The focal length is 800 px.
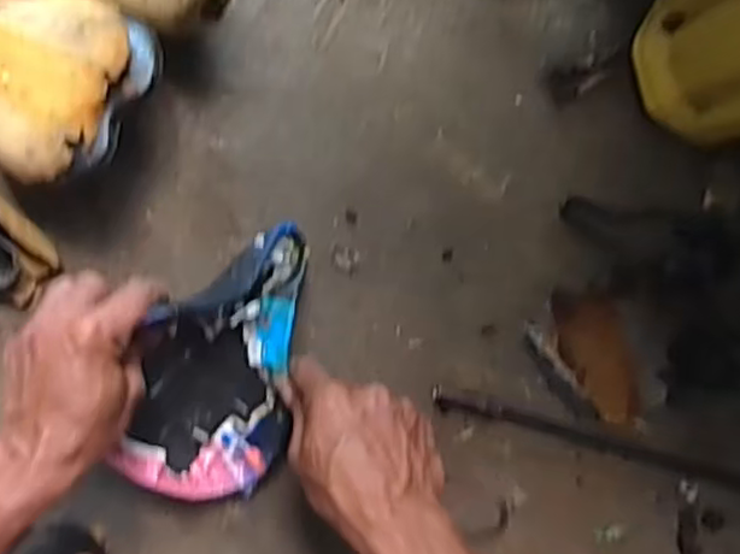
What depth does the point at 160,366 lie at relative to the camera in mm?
553

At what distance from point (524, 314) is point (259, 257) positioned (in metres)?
0.207

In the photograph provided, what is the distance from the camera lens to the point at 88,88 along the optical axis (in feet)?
1.639

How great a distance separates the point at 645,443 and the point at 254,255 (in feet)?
1.075

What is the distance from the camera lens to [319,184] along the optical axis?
0.610 m

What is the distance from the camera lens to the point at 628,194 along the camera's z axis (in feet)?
2.086

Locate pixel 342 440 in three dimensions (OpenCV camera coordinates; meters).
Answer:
(-0.019, 0.098, 0.481)

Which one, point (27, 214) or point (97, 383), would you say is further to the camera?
point (27, 214)

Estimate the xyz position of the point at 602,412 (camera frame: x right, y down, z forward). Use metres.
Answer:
(0.168, 0.102, 0.637)

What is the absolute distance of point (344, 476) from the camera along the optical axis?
472mm

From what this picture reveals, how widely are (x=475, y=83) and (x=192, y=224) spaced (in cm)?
23.9

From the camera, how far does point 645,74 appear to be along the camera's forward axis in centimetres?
61.7

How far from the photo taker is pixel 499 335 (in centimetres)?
63.2

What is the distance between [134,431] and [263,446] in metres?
0.098

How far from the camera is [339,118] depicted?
614mm

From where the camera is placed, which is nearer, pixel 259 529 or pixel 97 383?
pixel 97 383

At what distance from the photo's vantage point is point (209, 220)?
601mm

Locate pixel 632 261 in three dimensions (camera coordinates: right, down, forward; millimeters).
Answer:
(183, -11, 618)

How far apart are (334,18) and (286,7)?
3.8 centimetres

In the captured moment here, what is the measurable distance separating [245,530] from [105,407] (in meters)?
0.207
